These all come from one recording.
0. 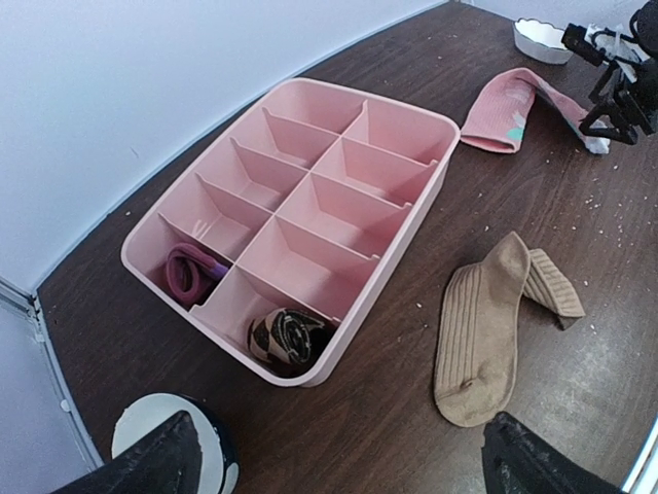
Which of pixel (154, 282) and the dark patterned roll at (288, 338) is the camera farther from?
Pixel (154, 282)

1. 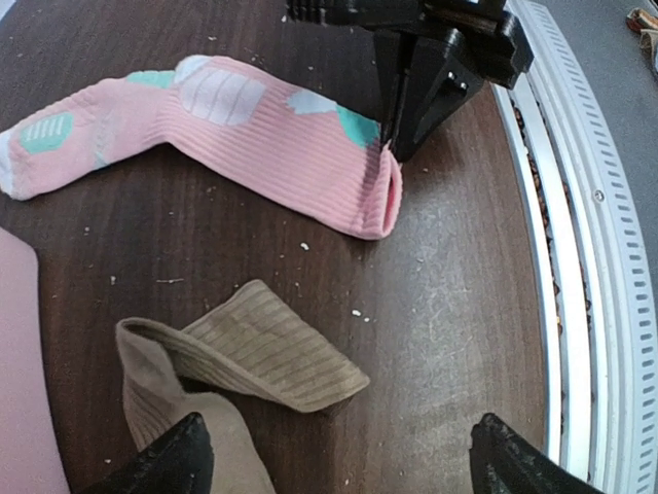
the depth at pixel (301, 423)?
18.2cm

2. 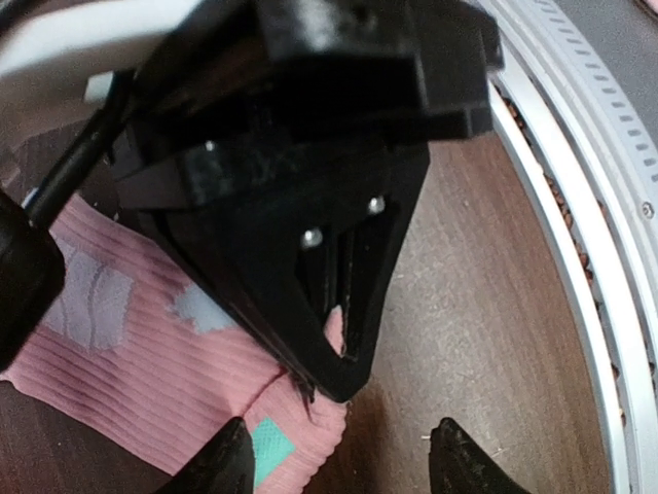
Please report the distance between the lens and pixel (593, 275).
13.8cm

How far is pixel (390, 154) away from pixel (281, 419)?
9.2cm

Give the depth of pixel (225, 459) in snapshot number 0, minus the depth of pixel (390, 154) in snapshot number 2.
14.5cm

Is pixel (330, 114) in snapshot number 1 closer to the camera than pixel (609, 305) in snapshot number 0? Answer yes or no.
Yes

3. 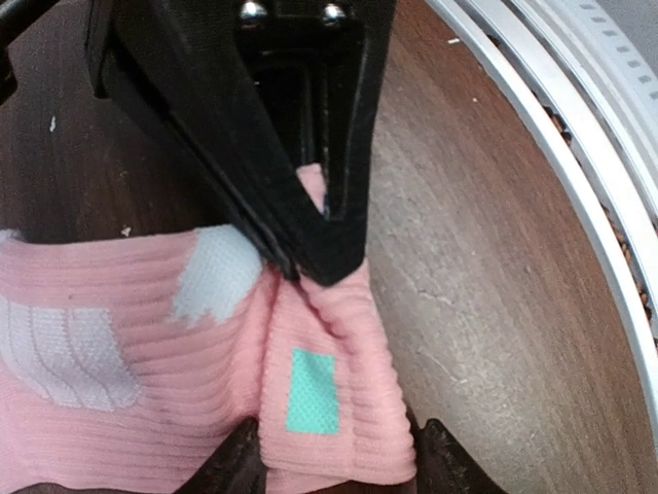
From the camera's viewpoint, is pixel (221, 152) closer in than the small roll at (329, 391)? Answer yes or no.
Yes

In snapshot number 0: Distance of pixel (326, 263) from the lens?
34.4cm

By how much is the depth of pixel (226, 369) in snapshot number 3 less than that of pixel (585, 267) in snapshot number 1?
12.4cm

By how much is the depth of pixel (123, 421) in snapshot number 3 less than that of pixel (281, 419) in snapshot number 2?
2.3cm

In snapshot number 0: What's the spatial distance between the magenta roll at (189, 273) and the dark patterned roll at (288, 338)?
10.5cm

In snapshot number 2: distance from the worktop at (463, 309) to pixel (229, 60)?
12.4cm

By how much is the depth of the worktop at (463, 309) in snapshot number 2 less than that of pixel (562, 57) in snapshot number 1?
14.5cm

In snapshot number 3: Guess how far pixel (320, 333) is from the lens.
9.0cm

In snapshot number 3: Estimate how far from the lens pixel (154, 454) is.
8.8cm

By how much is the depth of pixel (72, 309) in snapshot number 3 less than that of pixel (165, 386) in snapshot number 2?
3.2cm

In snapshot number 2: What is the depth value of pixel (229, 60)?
3.6cm

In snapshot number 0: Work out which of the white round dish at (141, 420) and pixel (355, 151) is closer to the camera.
The white round dish at (141, 420)

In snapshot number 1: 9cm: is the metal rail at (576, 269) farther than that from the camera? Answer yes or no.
Yes

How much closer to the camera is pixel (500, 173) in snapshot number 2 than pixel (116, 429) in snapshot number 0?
8.6cm

